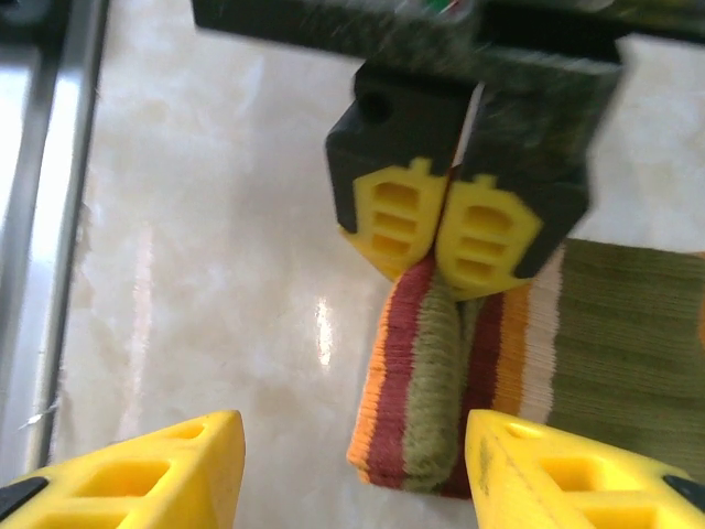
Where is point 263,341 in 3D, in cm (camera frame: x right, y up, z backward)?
(-2.9, -2.3, -14.2)

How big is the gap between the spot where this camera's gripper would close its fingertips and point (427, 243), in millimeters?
49

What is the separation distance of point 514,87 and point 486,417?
0.195 ft

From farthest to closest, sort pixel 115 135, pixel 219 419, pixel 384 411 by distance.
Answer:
pixel 115 135 → pixel 384 411 → pixel 219 419

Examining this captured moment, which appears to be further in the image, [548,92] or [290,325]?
[290,325]

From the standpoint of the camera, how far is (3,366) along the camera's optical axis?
0.131 metres

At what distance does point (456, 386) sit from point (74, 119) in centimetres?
16.0

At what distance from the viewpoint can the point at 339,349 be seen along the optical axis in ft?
0.472

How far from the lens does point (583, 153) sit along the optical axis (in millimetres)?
69

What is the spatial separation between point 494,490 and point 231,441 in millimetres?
50

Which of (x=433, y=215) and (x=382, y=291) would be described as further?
(x=382, y=291)

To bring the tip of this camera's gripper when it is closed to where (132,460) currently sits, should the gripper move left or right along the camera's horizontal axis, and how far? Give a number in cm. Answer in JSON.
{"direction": "left", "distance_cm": 3.7}

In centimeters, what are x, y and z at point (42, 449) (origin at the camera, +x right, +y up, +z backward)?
(-9.1, -5.3, -12.6)

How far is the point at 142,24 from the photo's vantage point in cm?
17.0

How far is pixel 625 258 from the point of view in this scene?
0.149 m

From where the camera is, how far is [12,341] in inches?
5.25

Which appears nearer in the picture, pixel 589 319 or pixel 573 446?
pixel 573 446

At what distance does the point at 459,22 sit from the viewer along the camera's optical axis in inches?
2.38

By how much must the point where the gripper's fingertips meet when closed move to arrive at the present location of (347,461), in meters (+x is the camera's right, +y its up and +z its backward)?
(-0.002, -0.024, -0.041)

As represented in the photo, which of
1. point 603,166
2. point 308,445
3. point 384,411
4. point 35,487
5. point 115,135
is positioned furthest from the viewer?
point 603,166

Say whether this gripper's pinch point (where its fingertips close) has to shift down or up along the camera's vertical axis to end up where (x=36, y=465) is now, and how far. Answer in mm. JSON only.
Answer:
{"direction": "down", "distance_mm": 22}

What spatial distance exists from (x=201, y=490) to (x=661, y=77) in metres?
0.241

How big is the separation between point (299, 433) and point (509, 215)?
93 mm

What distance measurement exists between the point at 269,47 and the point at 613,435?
0.188 m

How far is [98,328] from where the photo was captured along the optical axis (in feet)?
0.450

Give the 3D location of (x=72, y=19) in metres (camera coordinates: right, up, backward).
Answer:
(-0.109, 0.097, -0.167)

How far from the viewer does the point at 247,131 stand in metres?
0.162
